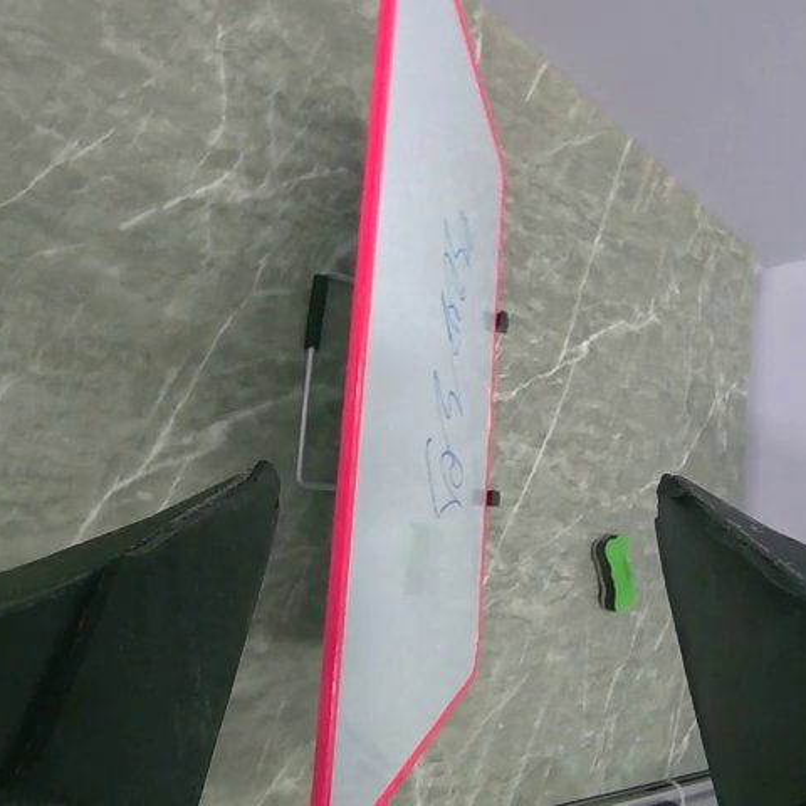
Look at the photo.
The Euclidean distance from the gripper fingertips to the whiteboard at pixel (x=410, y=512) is 0.17m.
